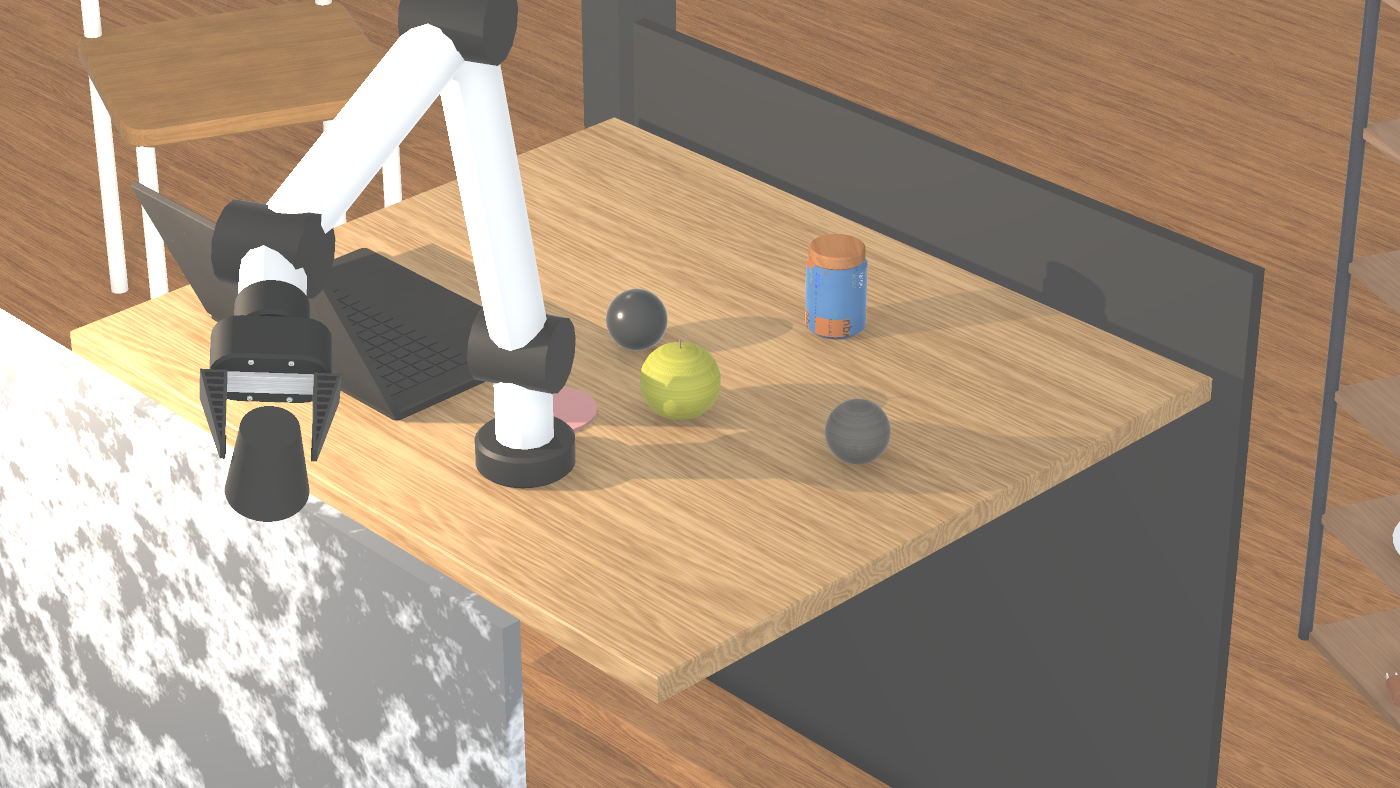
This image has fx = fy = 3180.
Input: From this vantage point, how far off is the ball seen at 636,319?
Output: 3.39 metres.
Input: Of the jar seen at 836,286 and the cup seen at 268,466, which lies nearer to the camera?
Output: It's the cup.
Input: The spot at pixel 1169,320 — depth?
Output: About 3.45 metres.
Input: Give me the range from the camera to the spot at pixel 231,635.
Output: It's about 3.05 metres away.
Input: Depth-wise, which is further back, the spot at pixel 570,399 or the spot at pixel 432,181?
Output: The spot at pixel 432,181, by depth.
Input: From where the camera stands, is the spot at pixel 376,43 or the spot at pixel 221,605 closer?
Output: That's the spot at pixel 221,605.
